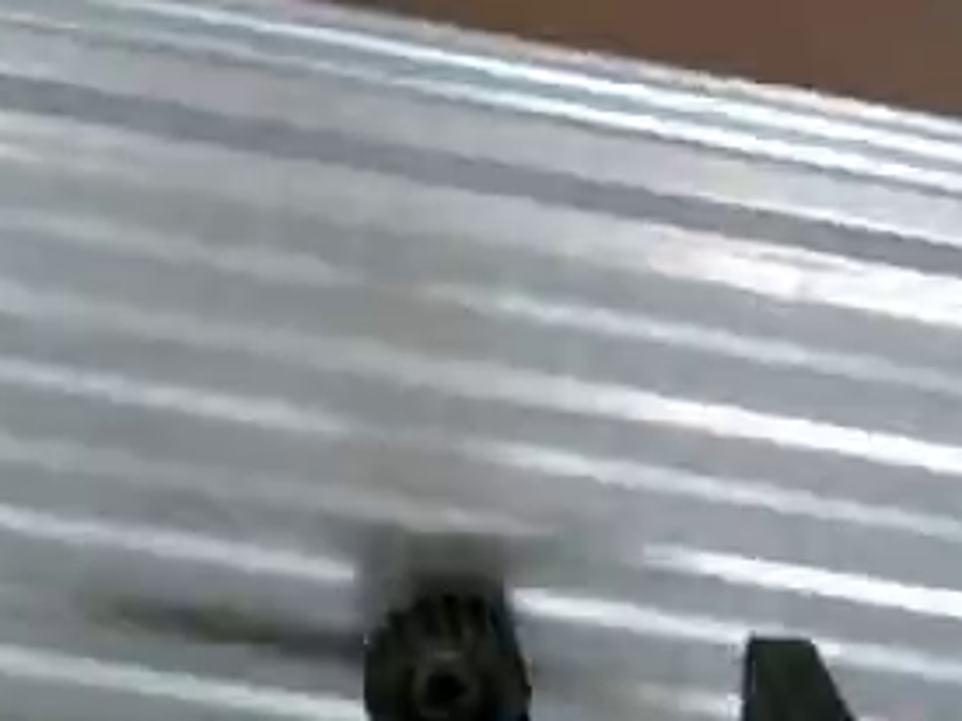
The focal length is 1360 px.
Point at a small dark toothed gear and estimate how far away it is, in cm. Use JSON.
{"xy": [446, 677], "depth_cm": 17.6}
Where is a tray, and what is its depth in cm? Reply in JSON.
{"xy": [127, 309], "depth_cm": 17.7}
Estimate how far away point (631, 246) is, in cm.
17.7
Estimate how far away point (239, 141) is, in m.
0.173
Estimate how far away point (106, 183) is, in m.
0.174
